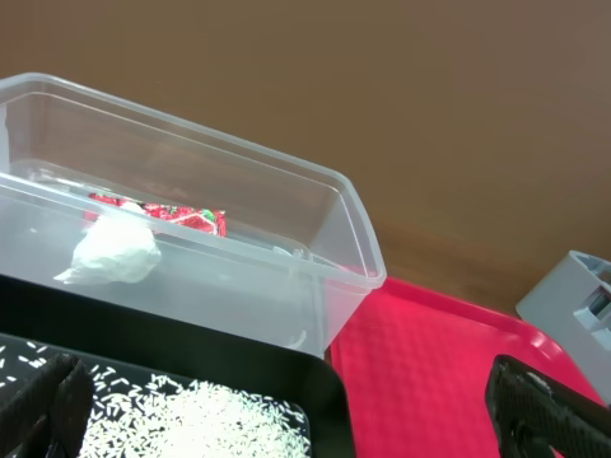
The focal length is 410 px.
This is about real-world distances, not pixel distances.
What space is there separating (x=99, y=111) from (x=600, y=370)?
0.567m

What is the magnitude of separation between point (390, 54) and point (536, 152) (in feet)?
0.890

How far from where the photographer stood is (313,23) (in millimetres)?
517

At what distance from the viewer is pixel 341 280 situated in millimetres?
268

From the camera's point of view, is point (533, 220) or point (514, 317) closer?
point (514, 317)

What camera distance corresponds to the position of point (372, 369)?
1.167 ft

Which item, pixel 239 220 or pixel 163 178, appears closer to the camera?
pixel 163 178

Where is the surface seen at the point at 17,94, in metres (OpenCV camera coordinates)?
(-0.239, -0.111, 0.330)

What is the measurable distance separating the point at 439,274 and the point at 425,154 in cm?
17.7

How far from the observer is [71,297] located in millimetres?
246

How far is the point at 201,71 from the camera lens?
53.9cm

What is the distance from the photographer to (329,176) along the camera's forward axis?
0.416 meters

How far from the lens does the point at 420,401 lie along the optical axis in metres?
0.346

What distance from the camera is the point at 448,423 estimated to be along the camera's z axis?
0.337 m

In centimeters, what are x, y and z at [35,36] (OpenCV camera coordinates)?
(-34.0, -24.3, 50.3)

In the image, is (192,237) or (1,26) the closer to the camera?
(192,237)

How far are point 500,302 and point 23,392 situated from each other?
0.595 m

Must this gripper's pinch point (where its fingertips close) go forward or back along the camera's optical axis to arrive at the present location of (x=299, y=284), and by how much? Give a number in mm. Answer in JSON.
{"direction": "forward", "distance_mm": 177}

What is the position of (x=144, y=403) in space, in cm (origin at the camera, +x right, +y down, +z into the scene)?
(-9.9, 10.8, 25.0)

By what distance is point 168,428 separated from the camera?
0.799 ft

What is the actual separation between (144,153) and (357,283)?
252 millimetres

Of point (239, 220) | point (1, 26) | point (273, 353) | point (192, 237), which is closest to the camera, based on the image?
point (192, 237)

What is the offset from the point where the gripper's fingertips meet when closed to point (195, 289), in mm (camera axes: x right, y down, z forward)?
(-68, 6, 175)

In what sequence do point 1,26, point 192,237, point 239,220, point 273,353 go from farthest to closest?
point 1,26 → point 239,220 → point 273,353 → point 192,237

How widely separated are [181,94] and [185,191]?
0.200 metres

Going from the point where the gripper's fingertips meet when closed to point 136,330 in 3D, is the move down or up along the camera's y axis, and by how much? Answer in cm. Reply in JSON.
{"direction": "down", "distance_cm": 3.1}

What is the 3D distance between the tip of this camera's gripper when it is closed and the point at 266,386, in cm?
20.8
